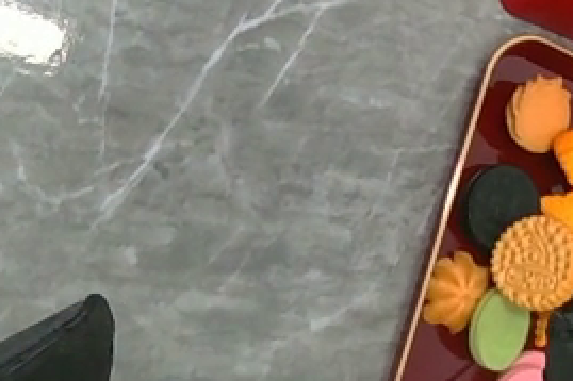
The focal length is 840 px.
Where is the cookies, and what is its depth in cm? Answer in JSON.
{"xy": [542, 260], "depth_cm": 41.3}
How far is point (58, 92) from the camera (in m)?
0.358
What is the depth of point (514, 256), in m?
0.422
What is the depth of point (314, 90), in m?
0.405
